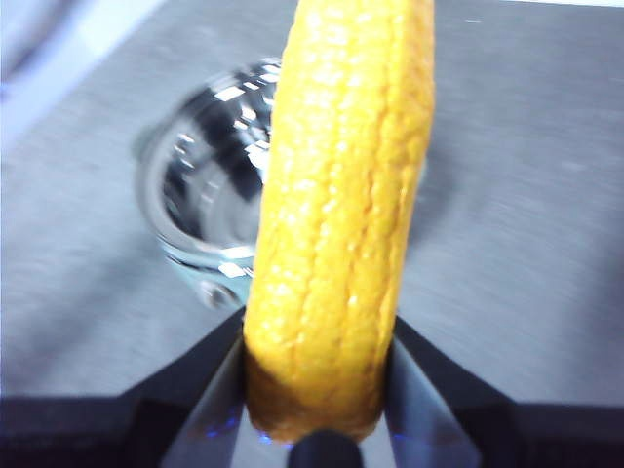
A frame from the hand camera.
lens-to-point (357, 352) distance: 10 cm
point (58, 211) camera depth: 64 cm
camera range to point (469, 110): 55 cm
dist point (155, 168) to point (469, 110): 37 cm
point (155, 168) z-depth: 44 cm
point (252, 164) depth (from camera): 52 cm
depth to point (189, 134): 47 cm
point (252, 164) to point (189, 134) straight line: 8 cm
